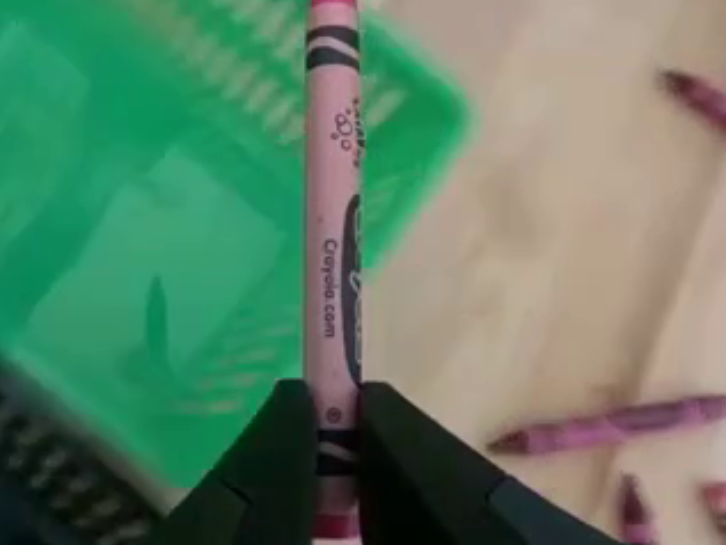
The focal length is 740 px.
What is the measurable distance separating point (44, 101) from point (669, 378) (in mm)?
214

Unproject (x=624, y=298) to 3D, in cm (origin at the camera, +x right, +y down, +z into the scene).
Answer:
(8.6, 0.9, 25.9)

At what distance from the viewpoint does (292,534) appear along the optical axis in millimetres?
62

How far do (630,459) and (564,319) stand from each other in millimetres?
48

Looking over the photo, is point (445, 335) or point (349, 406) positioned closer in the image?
point (349, 406)

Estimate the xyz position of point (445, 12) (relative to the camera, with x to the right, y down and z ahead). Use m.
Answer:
(0.028, -0.091, 0.265)

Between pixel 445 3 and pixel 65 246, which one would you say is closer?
pixel 65 246

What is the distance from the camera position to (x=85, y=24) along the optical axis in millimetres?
209

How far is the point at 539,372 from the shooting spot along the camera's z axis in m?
0.238

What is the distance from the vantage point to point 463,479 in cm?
7.5

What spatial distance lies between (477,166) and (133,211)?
0.375 ft

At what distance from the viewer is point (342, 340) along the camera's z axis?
10.3cm

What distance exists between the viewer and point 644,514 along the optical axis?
0.235m

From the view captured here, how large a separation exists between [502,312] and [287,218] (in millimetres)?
75

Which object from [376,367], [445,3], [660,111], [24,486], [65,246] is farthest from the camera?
[660,111]

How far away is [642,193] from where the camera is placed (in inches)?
10.87

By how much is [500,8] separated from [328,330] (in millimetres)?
209

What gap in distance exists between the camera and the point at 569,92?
0.277 m

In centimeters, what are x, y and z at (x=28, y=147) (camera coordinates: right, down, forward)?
(-9.1, -3.4, 19.2)

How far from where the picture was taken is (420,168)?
0.575 feet

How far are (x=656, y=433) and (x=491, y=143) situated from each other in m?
0.108

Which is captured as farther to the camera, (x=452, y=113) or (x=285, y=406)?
(x=452, y=113)

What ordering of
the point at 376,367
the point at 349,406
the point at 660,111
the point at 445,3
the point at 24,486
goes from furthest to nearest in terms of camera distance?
the point at 660,111 → the point at 445,3 → the point at 376,367 → the point at 24,486 → the point at 349,406
